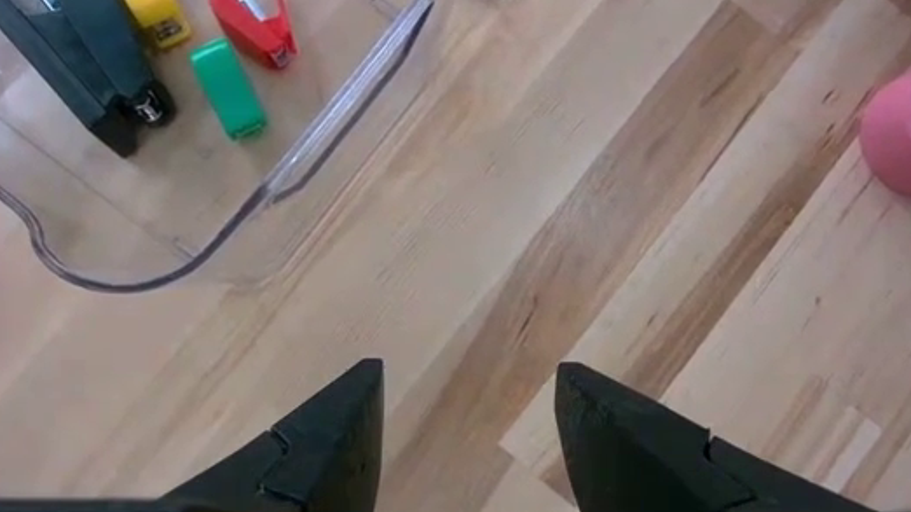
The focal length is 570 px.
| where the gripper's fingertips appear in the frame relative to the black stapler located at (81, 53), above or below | below |
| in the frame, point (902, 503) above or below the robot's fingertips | below |
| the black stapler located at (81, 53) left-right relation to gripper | left |
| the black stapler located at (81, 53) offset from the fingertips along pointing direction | 0.143m |
